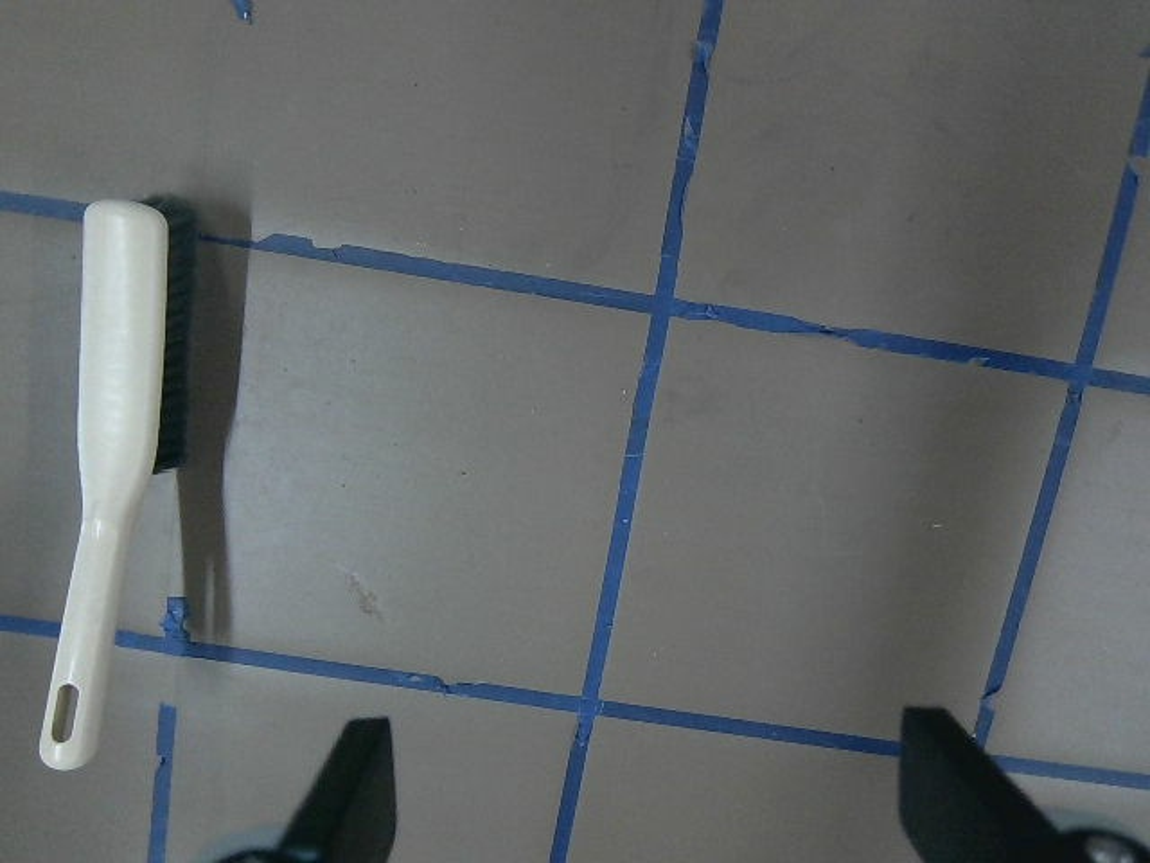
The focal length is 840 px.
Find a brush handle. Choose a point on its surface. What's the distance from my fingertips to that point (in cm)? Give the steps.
Where the fingertips would meet: pixel (640, 732), depth ≈ 16.0 cm
Brush handle: pixel (126, 234), depth ≈ 39.6 cm
Forward = object depth − fingertip depth = 39.6 − 16.0 = 23.6 cm
Right of the fingertips ≈ -22.6 cm
Down from the fingertips ≈ -15.1 cm
Straight-line distance = √(forward² + right² + down²) = √(23.6² + (-22.6)² + (-15.1)²) = 36.0 cm
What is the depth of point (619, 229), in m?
0.444
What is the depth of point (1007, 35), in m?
0.428
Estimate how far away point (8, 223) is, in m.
0.441
